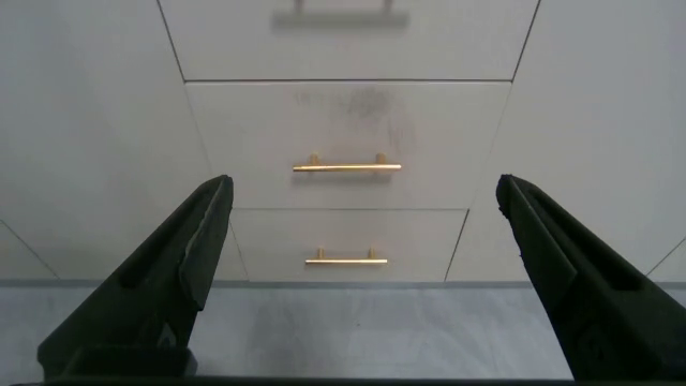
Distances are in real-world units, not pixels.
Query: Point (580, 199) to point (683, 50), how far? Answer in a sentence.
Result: The distance is about 240 mm.
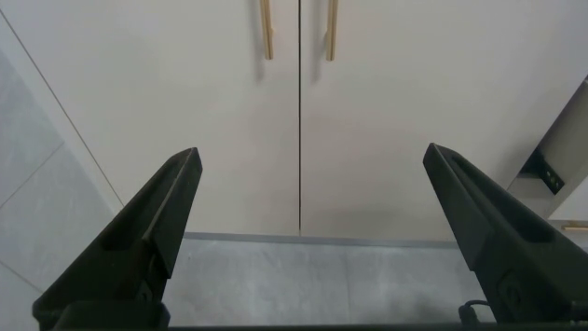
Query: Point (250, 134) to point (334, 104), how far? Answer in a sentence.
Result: The distance is about 139 mm.
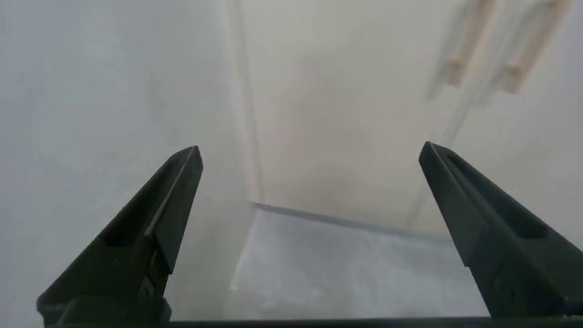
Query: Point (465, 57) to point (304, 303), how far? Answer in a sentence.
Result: The distance is about 647 mm.
